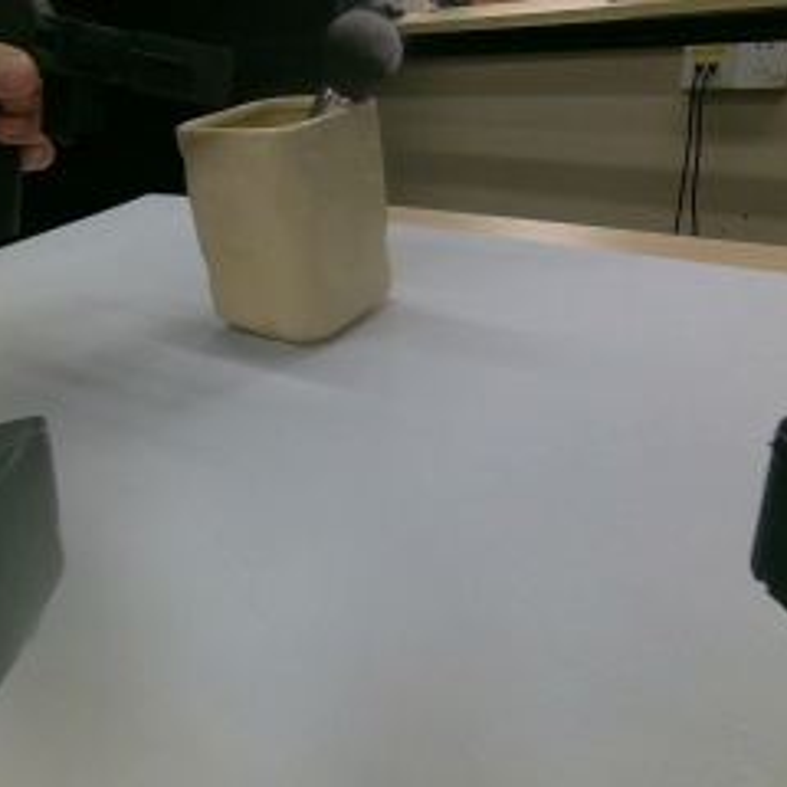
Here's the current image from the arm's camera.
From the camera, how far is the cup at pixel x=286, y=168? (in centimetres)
31.6 centimetres

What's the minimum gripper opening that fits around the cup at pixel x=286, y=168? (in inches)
3.8 inches

